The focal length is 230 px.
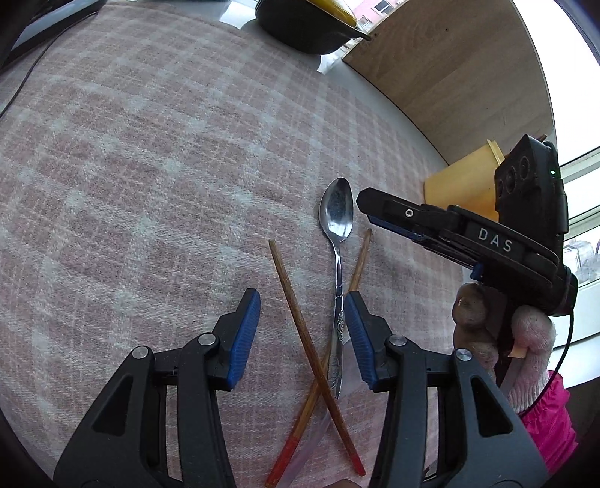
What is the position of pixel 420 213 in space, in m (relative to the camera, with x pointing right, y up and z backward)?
(0.074, 0.015, -0.129)

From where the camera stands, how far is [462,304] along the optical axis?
11.6cm

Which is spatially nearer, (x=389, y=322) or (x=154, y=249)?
(x=154, y=249)

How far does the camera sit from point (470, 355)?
5.9cm

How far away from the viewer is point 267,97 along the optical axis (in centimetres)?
17.7

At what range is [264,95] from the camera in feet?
0.577

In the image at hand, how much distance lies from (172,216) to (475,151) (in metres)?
0.370

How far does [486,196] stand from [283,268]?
270 millimetres

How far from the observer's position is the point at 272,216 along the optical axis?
14.8 cm

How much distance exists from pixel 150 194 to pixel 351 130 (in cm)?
22.0

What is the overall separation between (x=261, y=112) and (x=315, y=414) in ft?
0.750

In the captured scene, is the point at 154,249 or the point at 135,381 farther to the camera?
the point at 154,249

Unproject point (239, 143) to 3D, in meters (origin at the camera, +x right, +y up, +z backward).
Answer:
(-0.043, 0.066, -0.148)

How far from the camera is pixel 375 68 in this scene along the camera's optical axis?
333 millimetres

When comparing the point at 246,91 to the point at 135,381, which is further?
the point at 246,91

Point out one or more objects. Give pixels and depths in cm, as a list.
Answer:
- steel spoon (336, 221): 17.2 cm
- yellow utensil holder (461, 184): 25.3 cm
- wooden board (450, 75): 30.5 cm

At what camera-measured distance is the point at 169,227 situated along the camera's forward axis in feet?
0.354

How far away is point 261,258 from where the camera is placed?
136mm
